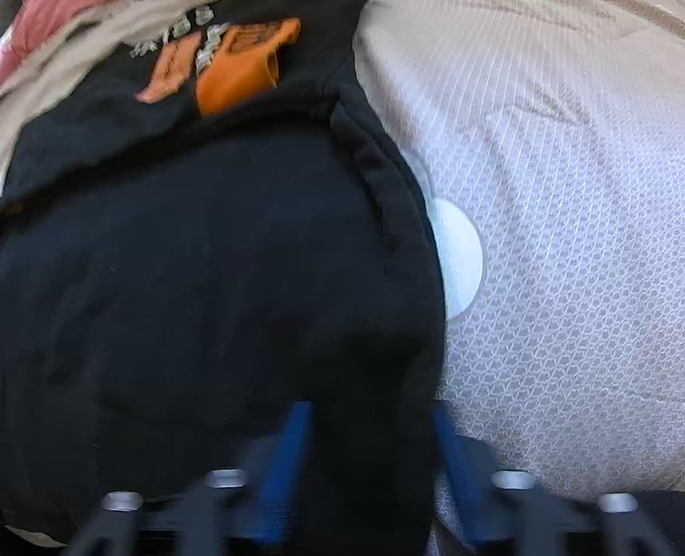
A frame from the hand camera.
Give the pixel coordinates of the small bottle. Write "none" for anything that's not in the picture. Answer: none
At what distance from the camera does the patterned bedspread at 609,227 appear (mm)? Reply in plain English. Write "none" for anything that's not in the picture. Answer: The patterned bedspread at 609,227 sits 127 millimeters from the camera.
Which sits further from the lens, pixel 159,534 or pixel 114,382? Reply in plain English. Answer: Of pixel 114,382 and pixel 159,534, the more remote from the camera is pixel 114,382.
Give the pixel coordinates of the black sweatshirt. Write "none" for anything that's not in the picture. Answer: 196,286
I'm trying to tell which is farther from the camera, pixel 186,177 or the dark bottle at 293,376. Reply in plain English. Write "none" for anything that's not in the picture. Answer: none
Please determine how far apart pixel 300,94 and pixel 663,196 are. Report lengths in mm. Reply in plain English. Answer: The vector from pixel 300,94 to pixel 663,196 has a length of 200 millimeters.
